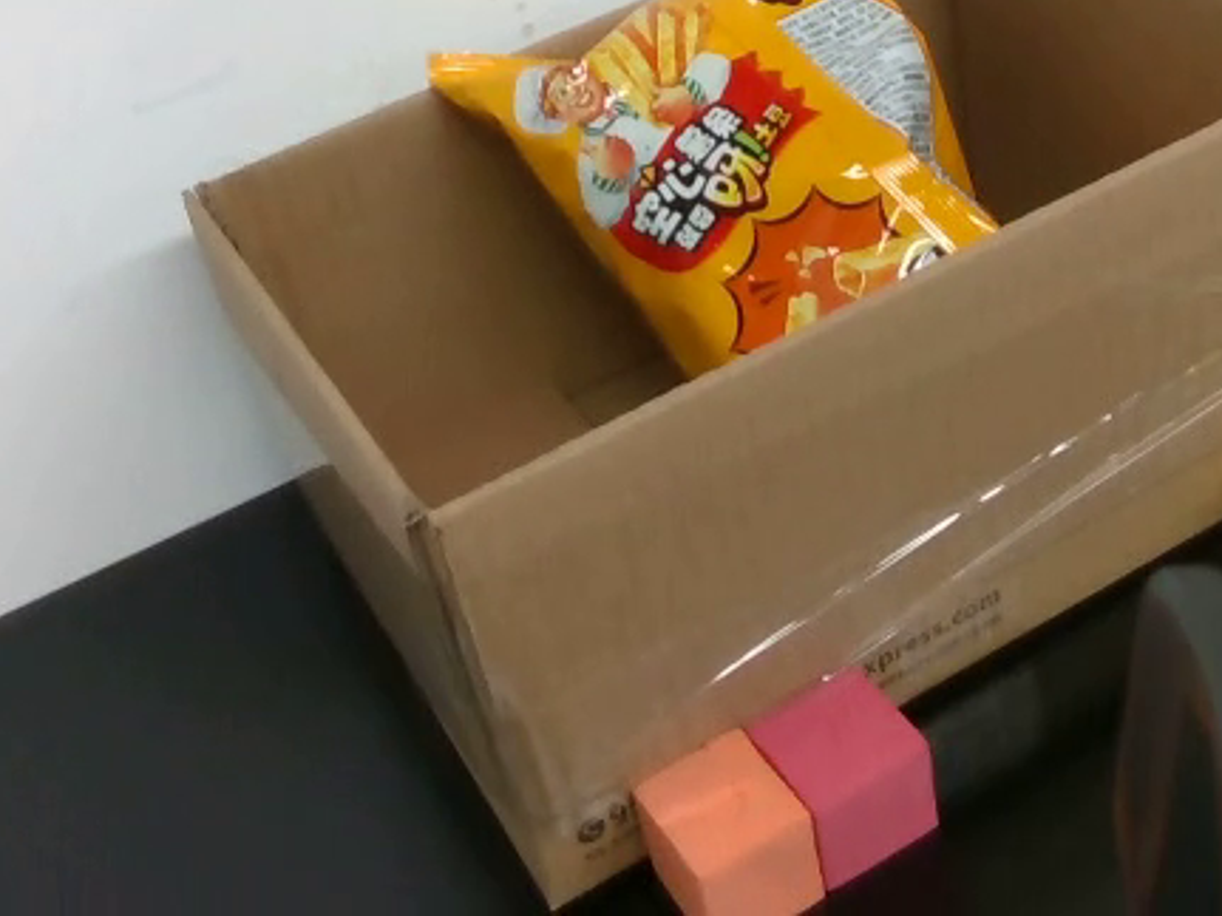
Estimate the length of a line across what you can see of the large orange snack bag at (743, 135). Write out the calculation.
Real size: about 13.4 cm
Edge pixels: (567, 215), (926, 53)
Size in pixels = sqrt((926 - 567)^2 + (215 - 53)^2) = 394 px
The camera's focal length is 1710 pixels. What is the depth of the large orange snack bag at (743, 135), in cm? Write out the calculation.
Distance = focal length * real size / size in pixels = 1710 * 13.4 / 394 = 58.2 cm
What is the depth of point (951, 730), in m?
0.506
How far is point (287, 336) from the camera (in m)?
0.484
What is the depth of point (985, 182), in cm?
69.7
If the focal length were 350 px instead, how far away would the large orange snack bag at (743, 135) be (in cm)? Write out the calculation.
Distance = focal length * real size / size in pixels = 350 * 13.4 / 394 = 11.9 cm
